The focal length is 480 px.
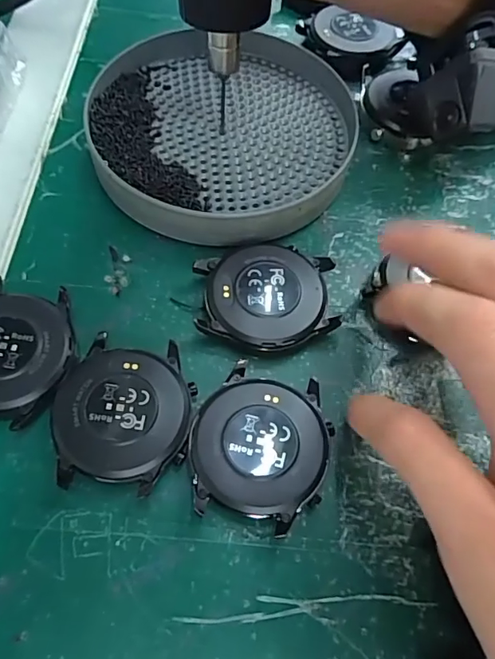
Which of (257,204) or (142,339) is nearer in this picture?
(142,339)

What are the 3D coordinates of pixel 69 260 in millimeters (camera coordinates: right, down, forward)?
(-71, -27, 193)

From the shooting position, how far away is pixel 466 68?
0.637 ft

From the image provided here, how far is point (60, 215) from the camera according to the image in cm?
20.4

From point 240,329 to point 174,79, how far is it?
13.7cm

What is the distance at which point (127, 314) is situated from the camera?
183mm

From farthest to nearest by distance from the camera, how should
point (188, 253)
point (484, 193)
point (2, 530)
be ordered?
point (484, 193) → point (188, 253) → point (2, 530)

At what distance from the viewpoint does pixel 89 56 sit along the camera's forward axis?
0.255m

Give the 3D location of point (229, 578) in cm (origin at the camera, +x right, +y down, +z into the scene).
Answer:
(-0.5, 7.6, 14.2)

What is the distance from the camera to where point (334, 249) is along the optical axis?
204 mm

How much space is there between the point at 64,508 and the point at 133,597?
0.114 ft

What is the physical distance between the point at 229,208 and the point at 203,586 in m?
0.141

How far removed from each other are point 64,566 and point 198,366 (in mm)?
78

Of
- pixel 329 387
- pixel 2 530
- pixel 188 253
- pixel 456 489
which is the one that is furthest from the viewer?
pixel 188 253

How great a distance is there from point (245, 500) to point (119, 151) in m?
0.148

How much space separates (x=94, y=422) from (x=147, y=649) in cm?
6.8

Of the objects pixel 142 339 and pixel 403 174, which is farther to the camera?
pixel 403 174

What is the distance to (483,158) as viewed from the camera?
23.8 centimetres

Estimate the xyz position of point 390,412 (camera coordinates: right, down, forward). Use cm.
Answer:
(3.8, 2.2, 13.0)

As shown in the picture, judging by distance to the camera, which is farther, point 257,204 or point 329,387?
point 257,204

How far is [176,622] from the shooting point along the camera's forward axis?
0.134 metres

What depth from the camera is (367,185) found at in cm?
22.5

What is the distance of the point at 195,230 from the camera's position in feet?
0.626
